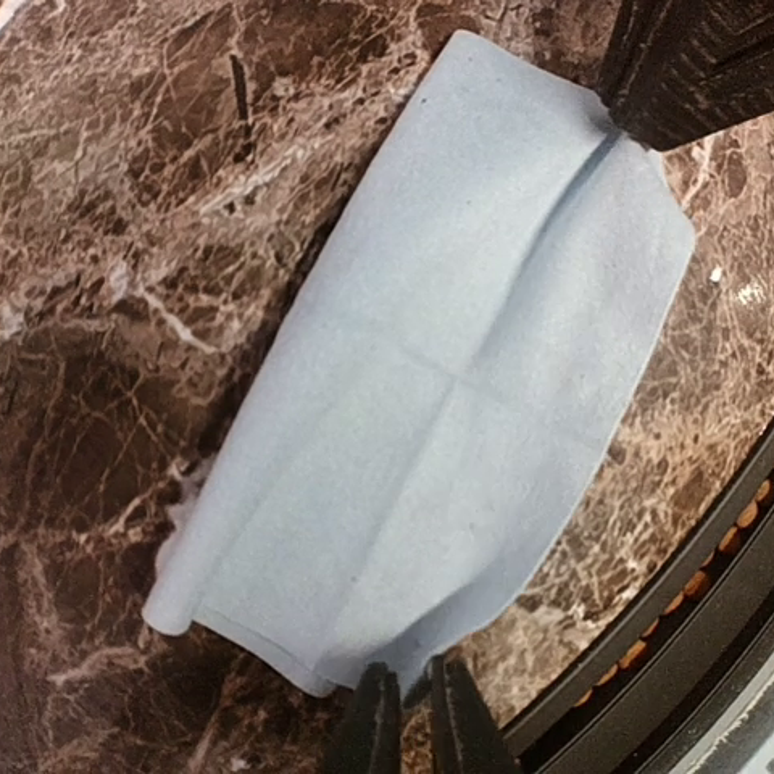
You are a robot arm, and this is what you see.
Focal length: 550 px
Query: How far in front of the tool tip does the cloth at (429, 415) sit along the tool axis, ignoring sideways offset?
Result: 3.0 centimeters
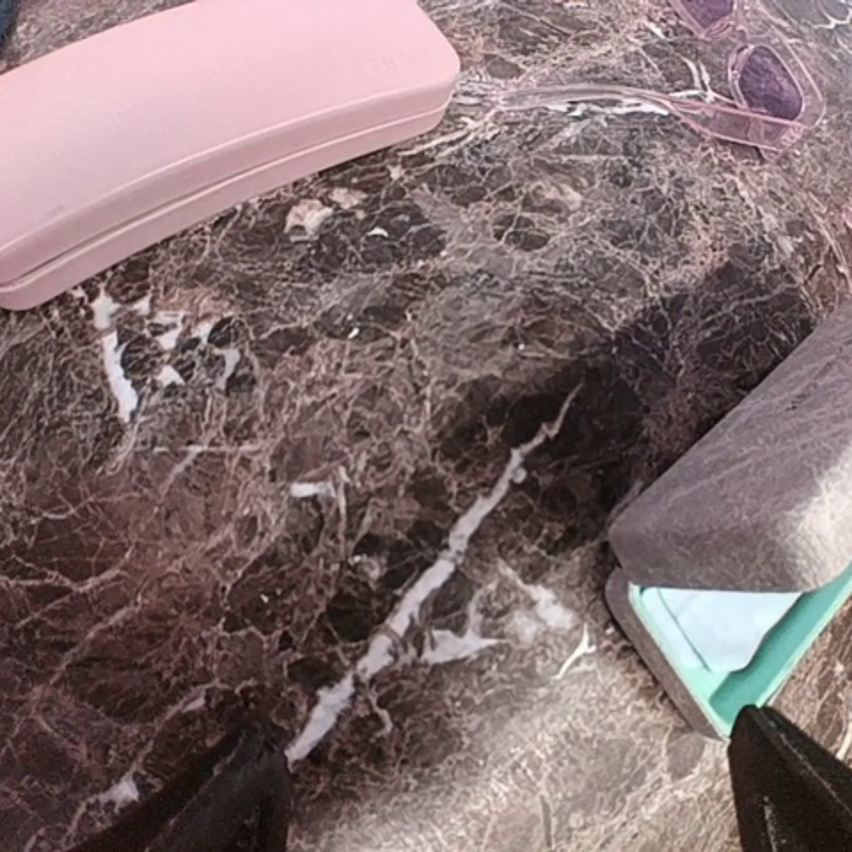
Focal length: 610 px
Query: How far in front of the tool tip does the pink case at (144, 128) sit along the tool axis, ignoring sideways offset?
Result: 8.8 centimeters
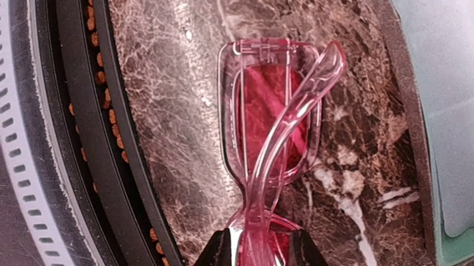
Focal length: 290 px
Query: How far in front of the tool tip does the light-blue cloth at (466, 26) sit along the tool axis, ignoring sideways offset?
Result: 5.2 centimeters
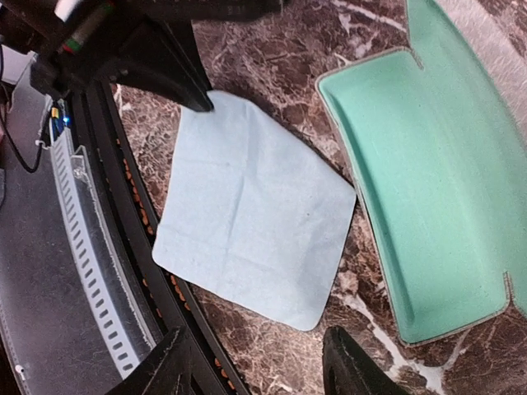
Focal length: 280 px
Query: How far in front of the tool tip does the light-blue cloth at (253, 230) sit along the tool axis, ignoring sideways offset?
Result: 9.1 centimeters
